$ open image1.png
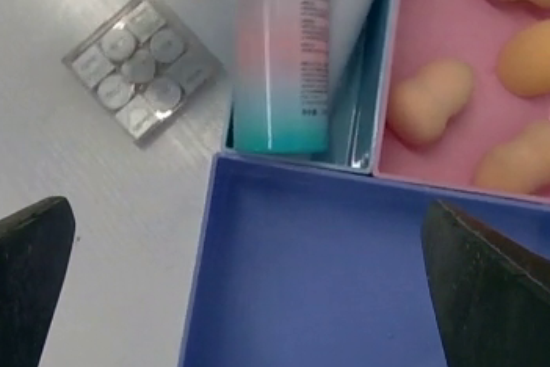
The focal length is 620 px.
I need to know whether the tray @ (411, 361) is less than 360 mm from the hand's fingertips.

yes

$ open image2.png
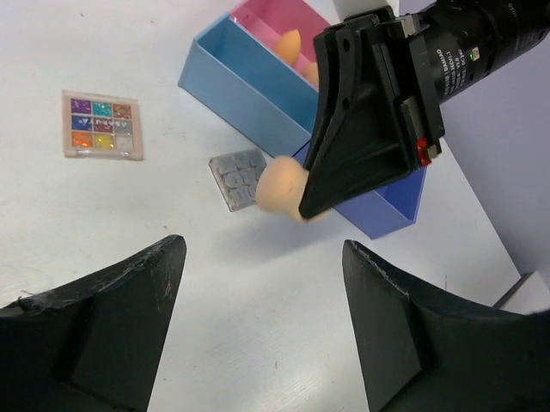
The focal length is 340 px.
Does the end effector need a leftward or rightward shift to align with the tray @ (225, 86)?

left

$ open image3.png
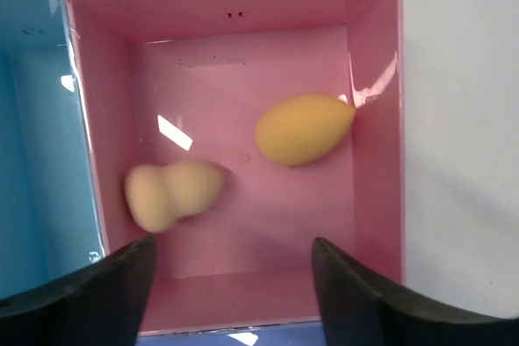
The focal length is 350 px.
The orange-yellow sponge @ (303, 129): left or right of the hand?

right

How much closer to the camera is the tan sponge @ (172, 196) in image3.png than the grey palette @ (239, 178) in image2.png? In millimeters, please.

193

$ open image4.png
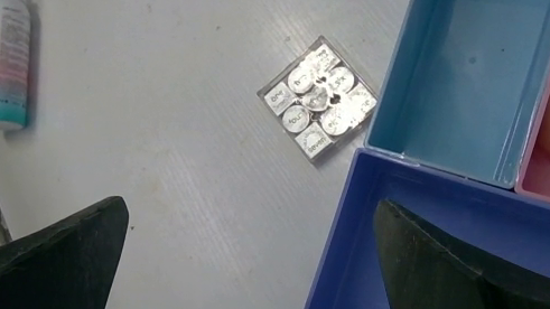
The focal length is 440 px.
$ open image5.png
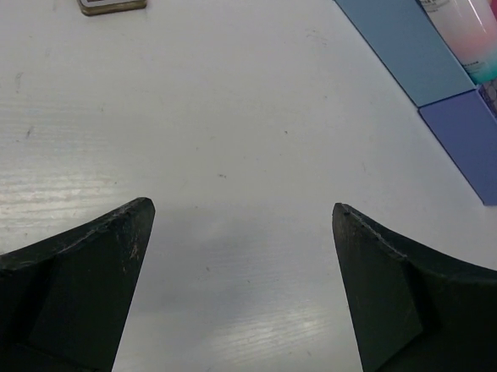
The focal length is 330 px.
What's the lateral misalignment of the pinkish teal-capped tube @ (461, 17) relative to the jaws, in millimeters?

190 to the right

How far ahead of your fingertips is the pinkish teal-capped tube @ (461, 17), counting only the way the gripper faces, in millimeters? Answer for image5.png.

214

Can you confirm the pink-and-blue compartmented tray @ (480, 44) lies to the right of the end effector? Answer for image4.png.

yes

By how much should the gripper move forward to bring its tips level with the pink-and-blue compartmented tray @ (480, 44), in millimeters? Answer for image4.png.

155

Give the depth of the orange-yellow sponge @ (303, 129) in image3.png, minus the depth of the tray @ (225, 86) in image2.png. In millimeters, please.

-197

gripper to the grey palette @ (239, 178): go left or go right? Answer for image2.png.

left

